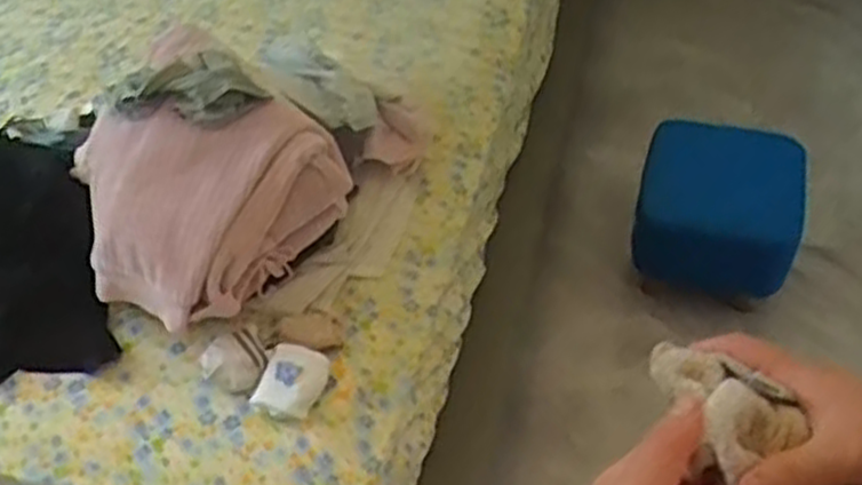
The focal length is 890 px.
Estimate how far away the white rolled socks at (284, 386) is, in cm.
104.2
